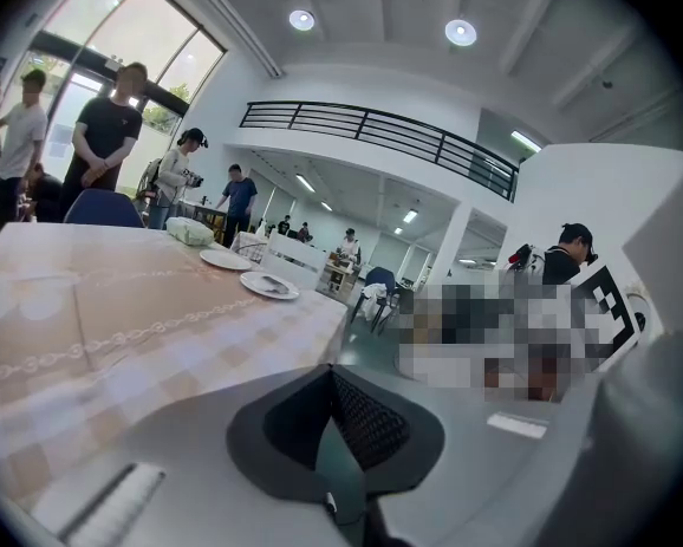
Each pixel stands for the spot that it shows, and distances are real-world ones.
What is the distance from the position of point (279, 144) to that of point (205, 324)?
13.282 ft

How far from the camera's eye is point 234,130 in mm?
3169

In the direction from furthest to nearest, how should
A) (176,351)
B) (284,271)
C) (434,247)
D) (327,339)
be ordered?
(434,247) > (284,271) > (327,339) > (176,351)

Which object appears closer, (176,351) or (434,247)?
(176,351)

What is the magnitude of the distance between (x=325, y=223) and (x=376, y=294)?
3532 mm

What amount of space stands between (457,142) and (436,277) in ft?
8.32

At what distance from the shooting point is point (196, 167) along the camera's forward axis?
2.82 metres

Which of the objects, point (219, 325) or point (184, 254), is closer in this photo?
point (219, 325)

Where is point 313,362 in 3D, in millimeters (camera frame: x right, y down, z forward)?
(-37, 120, 224)

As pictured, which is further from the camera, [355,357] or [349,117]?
[349,117]

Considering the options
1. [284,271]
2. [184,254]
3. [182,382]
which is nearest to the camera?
[182,382]

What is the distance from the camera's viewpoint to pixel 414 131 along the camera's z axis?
2658 mm

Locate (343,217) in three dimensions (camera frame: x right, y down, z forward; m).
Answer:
(0.060, -1.637, 5.143)

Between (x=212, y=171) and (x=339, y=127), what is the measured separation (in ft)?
9.77

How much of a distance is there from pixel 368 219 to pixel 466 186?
288.5 centimetres

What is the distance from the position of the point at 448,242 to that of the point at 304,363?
3.14 metres

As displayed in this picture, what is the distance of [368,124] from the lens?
109.79 inches

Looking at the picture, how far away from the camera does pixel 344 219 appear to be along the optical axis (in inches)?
202.41

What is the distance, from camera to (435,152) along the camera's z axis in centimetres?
265.1

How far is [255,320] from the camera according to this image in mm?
262

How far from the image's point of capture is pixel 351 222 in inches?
201.91

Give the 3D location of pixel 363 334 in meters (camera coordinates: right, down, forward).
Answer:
(0.274, 0.758, 2.128)

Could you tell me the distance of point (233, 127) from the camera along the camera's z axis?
10.141 feet
